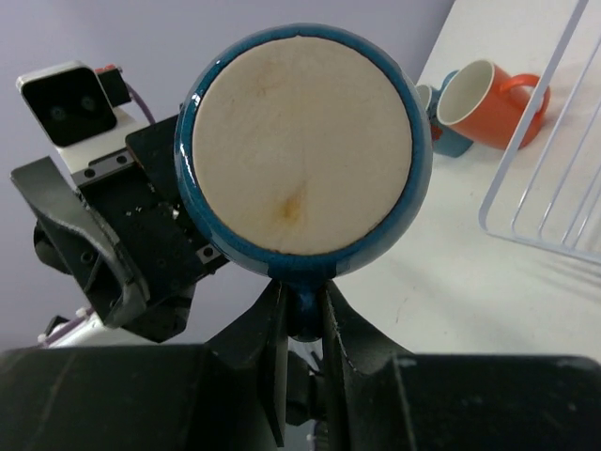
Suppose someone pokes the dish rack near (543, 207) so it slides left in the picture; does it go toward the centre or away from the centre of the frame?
toward the centre

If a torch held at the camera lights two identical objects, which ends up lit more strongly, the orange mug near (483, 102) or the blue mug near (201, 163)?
the blue mug

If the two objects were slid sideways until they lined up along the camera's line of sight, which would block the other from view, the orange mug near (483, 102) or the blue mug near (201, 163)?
the blue mug

